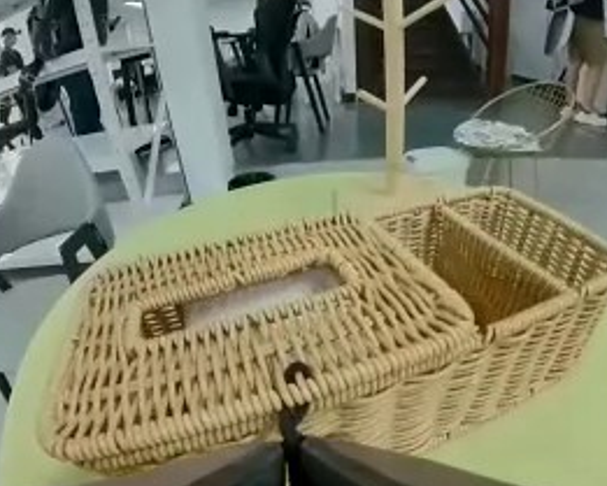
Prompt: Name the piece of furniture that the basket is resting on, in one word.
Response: Table

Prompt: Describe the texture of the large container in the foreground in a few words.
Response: Woven, wicker-like strands

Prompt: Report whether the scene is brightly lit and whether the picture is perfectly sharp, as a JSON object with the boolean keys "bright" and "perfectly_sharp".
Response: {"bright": true, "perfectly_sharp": false}

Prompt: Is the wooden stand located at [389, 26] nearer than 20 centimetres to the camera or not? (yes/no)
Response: No.

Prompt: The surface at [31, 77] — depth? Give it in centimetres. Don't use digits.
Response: One hundred four centimetres.

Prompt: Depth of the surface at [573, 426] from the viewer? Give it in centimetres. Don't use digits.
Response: Twenty centimetres.

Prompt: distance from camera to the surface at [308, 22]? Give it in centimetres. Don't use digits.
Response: Two hundred eighteen centimetres.

